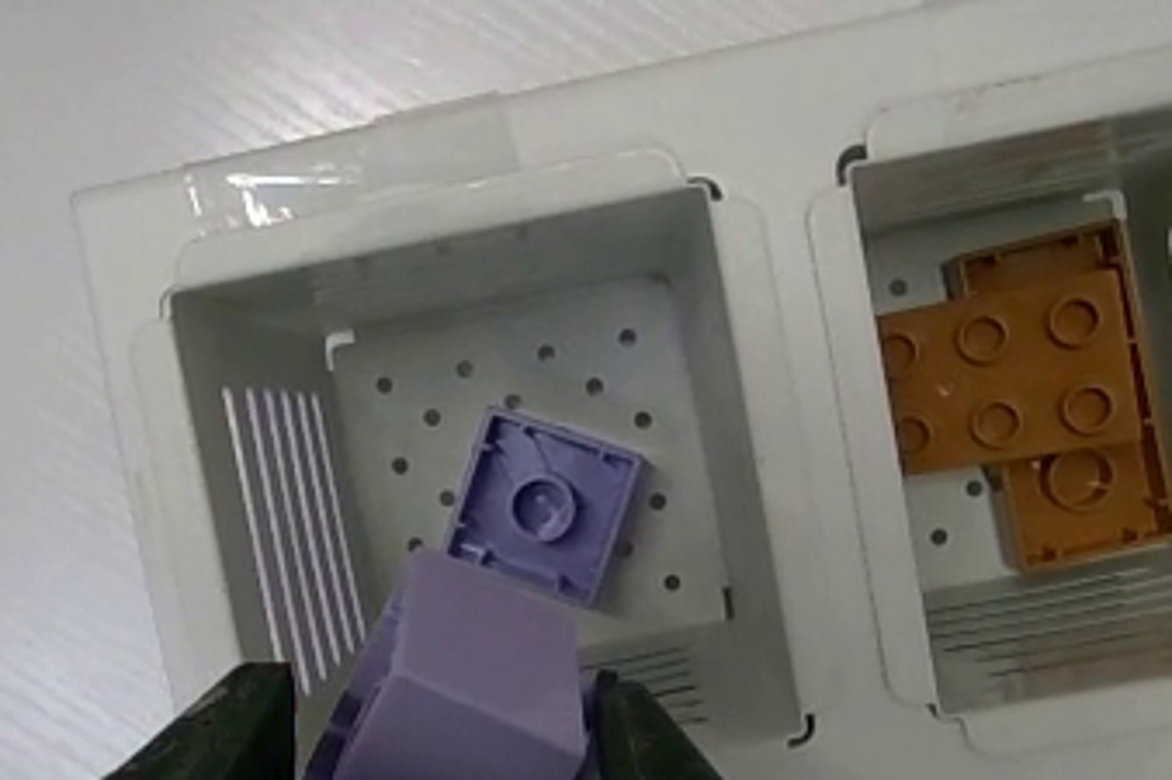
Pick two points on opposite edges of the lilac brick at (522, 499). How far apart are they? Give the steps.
Real span ≈ 3.2 cm
Edge pixels: (467, 481), (618, 531)
Span in pixels = √((618 − 467)² + (531 − 481)²) = 159 px
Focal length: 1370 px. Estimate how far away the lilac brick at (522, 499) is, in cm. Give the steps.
Depth = focal length × real span / span in pixels = 1370 × 3.2 / 159 = 27.6 cm
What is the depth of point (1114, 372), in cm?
24.4
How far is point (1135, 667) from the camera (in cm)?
18.6
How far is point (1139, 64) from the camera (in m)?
0.17
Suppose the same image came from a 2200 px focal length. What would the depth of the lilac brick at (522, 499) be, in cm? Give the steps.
Depth = focal length × real span / span in pixels = 2200 × 3.2 / 159 = 44.3 cm
